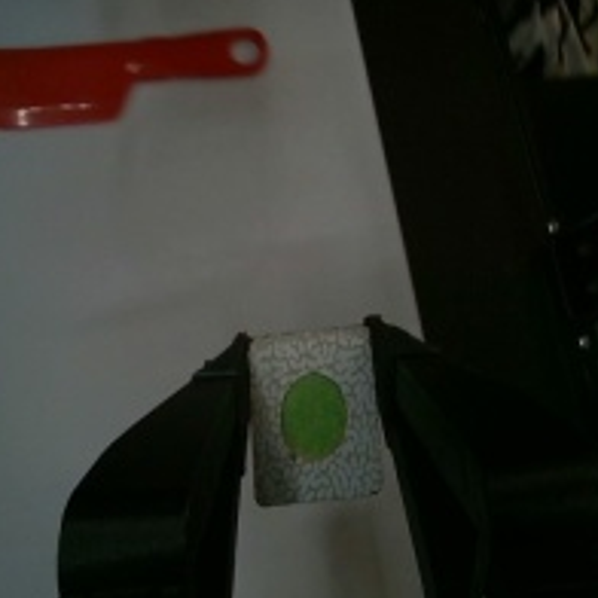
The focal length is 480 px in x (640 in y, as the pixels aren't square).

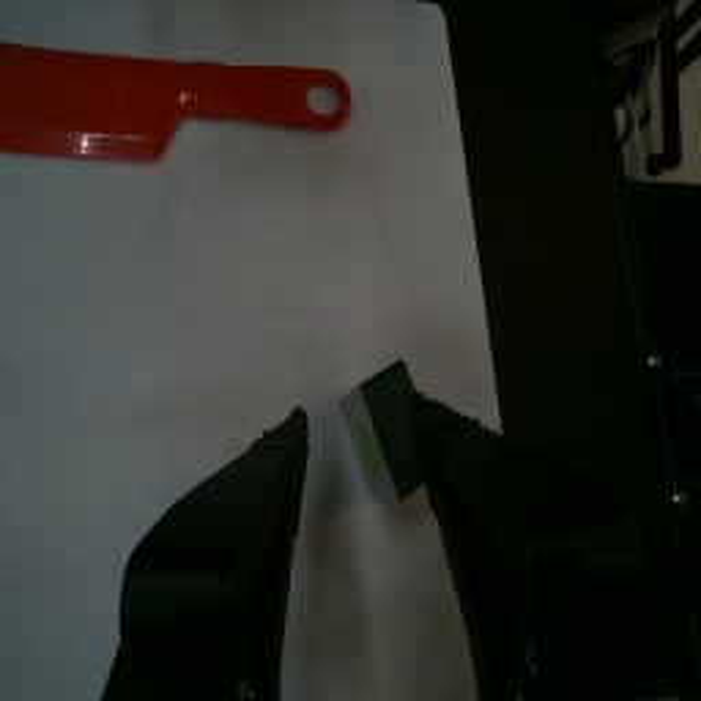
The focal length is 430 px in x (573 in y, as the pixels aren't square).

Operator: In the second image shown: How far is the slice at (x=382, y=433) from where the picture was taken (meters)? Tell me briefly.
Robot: Close to 0.164 m.
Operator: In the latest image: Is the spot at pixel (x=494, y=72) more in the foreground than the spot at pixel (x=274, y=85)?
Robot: No
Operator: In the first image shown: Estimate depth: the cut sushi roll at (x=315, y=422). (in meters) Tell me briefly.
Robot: About 0.122 m.
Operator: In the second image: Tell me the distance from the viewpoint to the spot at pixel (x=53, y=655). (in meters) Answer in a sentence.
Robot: I'd say 0.163 m.
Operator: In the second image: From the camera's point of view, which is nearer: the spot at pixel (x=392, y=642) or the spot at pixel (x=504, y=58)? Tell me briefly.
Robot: The spot at pixel (x=392, y=642), it seems.
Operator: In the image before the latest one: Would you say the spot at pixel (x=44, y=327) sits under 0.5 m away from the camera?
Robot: Yes
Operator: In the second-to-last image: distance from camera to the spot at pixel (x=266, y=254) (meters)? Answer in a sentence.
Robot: The spot at pixel (x=266, y=254) sits about 0.273 m away.
